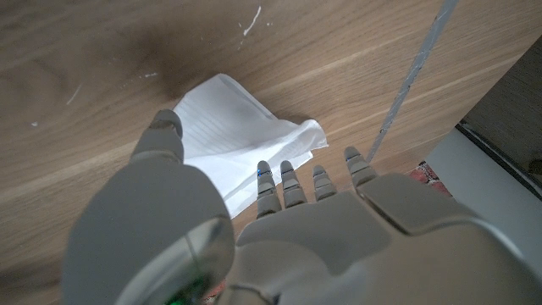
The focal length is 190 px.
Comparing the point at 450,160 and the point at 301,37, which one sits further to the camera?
the point at 450,160

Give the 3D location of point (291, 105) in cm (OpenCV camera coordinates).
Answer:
(2.7, -5.2, 20.6)

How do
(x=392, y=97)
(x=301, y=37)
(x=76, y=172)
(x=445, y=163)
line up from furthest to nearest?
(x=445, y=163) → (x=392, y=97) → (x=76, y=172) → (x=301, y=37)

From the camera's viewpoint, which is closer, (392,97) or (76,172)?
(76,172)

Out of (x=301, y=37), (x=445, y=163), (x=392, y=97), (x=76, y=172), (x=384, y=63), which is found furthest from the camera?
(x=445, y=163)

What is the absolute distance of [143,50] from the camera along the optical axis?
0.12 meters

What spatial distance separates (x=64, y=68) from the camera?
11.8cm

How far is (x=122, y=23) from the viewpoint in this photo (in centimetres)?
11.1

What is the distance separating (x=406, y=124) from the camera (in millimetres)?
330

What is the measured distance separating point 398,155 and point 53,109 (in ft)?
1.77

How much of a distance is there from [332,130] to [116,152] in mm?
253

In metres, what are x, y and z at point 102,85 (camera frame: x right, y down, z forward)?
(-0.115, -0.046, 0.132)

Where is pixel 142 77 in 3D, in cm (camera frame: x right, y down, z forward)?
(-9.0, -5.3, 13.6)

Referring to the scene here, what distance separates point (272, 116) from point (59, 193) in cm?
22.7

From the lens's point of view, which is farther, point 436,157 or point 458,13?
point 436,157

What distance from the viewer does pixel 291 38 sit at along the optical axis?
0.499ft

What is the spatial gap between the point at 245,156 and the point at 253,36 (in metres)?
0.12

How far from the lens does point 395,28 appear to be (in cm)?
17.8

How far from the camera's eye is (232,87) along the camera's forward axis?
166mm

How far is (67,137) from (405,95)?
376 millimetres

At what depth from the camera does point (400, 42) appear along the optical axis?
193mm

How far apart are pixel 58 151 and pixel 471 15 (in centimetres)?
41.1

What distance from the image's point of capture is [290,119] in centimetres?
22.2
